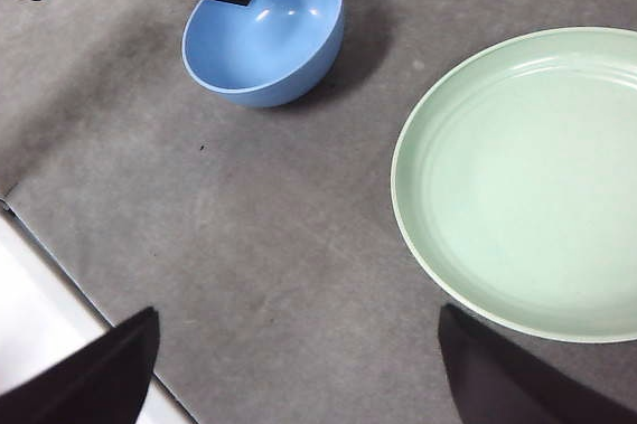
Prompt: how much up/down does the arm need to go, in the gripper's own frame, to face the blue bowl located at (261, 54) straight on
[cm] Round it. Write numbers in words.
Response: three centimetres up

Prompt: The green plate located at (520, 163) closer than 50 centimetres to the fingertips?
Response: yes

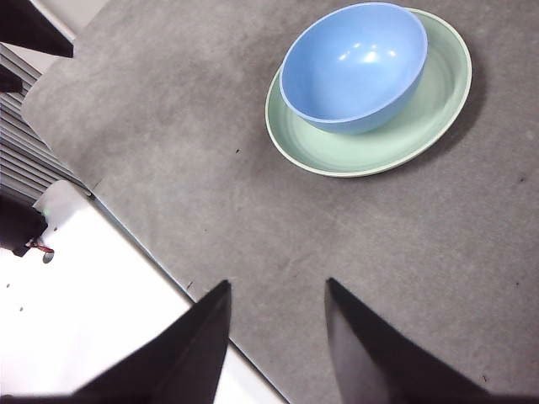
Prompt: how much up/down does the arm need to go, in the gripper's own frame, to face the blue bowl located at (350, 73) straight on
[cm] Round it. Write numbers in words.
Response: five centimetres up

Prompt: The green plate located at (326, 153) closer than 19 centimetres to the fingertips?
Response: no

